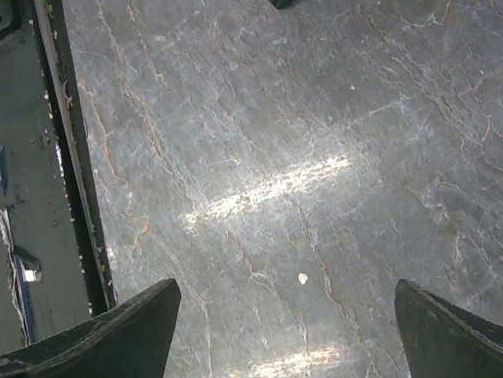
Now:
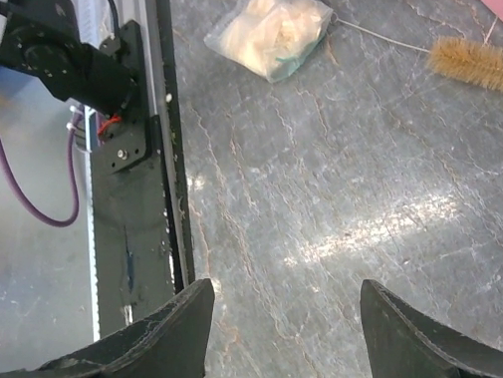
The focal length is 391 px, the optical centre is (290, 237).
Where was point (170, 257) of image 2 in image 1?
[57, 147]
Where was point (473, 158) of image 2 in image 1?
[400, 11]
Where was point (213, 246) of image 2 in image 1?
[112, 129]
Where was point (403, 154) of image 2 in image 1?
[328, 11]
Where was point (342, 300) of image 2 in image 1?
[267, 169]
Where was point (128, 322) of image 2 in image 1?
[6, 234]
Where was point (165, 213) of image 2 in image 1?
[46, 96]
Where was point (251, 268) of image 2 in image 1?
[161, 148]
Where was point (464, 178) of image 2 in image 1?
[391, 32]
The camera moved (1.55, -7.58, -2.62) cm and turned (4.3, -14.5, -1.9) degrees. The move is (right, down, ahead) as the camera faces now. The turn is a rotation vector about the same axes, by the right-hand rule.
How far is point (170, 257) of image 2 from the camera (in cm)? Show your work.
Same point in image 1: (57, 147)
Lens distortion: small
With the camera's turn undone = (57, 147) rotated by (-4.3, 14.5, 1.9) degrees = (180, 180)
Parallax in y = 180 - 257 = -77 px
Pixels from centre = 180 - 237 = -57 px
Depth = (focal length · move down - pixels from centre · move ahead) / parallax = (391 · (-7.58) - (-57) · (-2.62)) / (-77) = (-2963.78 - 149.34) / (-77) = -3113.12 / (-77) = 40.4 cm
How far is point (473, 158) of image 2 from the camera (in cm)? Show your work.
Same point in image 1: (400, 11)
Lens distortion: small
With the camera's turn undone = (400, 11) rotated by (-4.3, 14.5, 1.9) degrees = (518, 32)
Parallax in y = 32 - 158 = -126 px
Pixels from centre = 32 - 237 = -205 px
Depth = (focal length · move down - pixels from centre · move ahead) / parallax = (391 · (-7.58) - (-205) · (-2.62)) / (-126) = (-2963.78 - 537.1) / (-126) = -3500.88 / (-126) = 27.8 cm
